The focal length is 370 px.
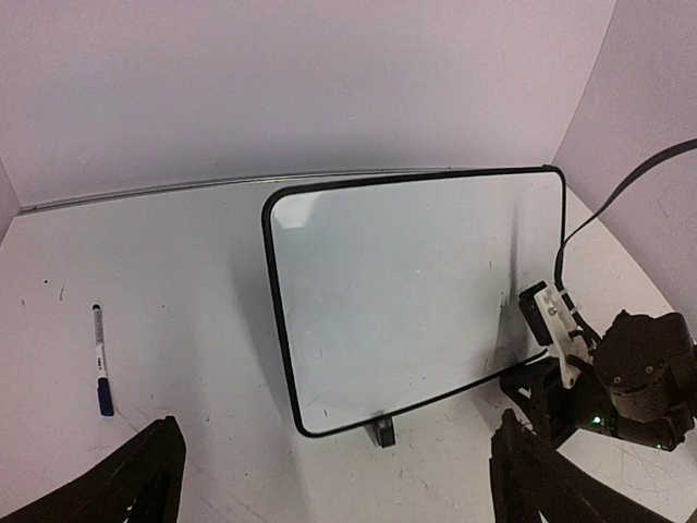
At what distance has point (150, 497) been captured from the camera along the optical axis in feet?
0.242

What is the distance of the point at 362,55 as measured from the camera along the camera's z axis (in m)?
0.515

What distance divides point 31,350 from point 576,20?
40.10 inches

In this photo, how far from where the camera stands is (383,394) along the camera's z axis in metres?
0.306

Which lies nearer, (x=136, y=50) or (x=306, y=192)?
(x=306, y=192)

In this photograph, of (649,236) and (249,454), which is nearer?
(249,454)

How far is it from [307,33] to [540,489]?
0.561 metres

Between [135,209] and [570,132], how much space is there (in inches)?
35.93

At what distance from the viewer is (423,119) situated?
62.9 cm

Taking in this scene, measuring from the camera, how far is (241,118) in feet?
1.788

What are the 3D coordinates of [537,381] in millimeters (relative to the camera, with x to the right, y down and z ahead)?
(174, 112, 282)

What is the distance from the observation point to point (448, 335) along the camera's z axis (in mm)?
311

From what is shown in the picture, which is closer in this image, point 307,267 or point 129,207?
point 307,267

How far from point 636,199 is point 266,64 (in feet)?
2.418

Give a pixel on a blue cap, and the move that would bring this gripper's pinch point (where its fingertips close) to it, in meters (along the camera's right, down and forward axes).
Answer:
(106, 398), offset (-0.234, 0.092, 0.209)

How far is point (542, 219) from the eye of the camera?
323mm

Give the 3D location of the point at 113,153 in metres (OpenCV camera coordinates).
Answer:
(-0.370, -0.167, 0.516)

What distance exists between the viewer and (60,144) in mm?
469
